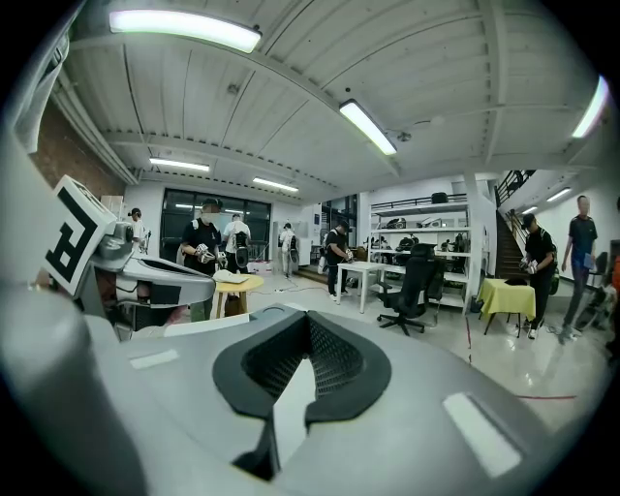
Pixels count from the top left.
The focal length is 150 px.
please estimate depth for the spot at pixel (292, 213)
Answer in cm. The spot at pixel (292, 213) sits about 576 cm away.
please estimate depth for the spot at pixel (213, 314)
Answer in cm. The spot at pixel (213, 314) sits about 189 cm away.
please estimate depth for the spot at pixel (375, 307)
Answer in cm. The spot at pixel (375, 307) sits about 240 cm away.
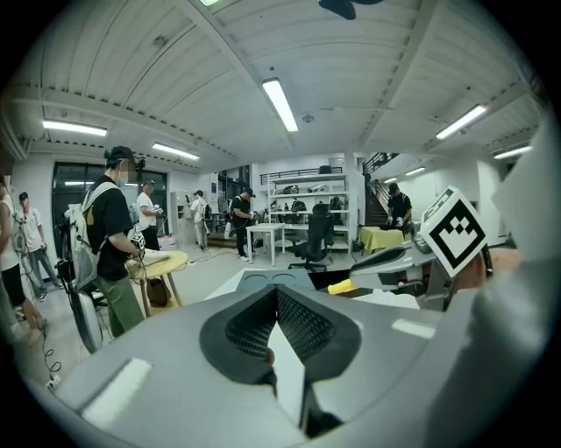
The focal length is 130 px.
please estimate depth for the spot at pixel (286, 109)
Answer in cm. The spot at pixel (286, 109) sits about 158 cm away.
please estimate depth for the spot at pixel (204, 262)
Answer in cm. The spot at pixel (204, 262) sits about 274 cm away.
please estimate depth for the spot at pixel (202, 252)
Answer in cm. The spot at pixel (202, 252) sits about 338 cm away.
